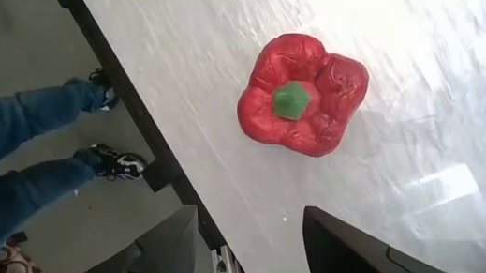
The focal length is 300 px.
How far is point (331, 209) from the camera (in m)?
0.245
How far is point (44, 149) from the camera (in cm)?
141.2
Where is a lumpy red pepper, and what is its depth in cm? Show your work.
Position in the image: (302, 96)
Opposite edges: (252, 72), (348, 120)
Span in the image = sqrt((348 - 252)^2 + (120 - 72)^2) = 107 px
Real span ≈ 5.9 cm
Distance = focal length * real span / span in the image = 300 * 5.9 / 107 = 16.5 cm
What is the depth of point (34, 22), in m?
1.311
